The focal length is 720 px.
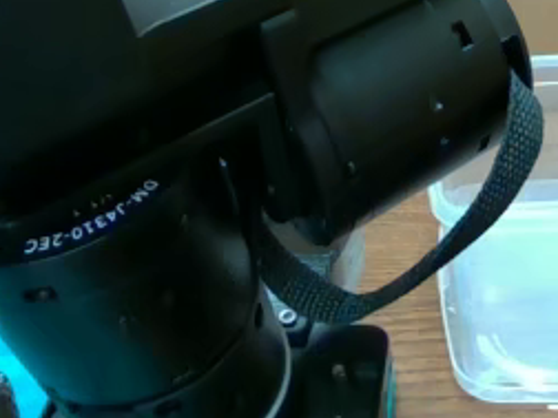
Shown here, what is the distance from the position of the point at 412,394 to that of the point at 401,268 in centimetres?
10.3

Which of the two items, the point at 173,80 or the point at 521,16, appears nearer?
the point at 173,80

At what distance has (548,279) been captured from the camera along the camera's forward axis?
398 millimetres

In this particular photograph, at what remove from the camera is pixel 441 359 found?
366mm

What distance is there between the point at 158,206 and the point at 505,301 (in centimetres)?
29.7

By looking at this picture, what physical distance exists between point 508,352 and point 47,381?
0.834 feet

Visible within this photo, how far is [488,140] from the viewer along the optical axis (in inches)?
6.59

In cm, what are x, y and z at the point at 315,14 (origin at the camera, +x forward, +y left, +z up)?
(14.3, -0.8, 3.9)

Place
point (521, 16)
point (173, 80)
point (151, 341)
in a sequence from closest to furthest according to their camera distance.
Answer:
point (173, 80) < point (151, 341) < point (521, 16)

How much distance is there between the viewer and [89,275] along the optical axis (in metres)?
0.136

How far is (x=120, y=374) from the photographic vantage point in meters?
0.157

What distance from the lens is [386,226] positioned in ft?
1.579

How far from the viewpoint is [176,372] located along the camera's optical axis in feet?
0.529

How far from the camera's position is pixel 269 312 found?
0.621 ft

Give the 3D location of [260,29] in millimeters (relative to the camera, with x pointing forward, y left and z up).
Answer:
(138, 3, 35)

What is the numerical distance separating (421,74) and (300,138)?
30mm

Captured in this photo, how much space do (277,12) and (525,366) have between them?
26.7 cm

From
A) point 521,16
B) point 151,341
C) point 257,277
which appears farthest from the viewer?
point 521,16

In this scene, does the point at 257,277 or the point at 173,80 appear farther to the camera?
the point at 257,277

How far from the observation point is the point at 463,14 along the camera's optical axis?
154mm

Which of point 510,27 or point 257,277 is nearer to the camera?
point 510,27

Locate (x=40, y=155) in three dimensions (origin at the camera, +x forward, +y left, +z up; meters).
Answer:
(0.116, 0.037, 0.009)

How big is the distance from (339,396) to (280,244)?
59 millimetres
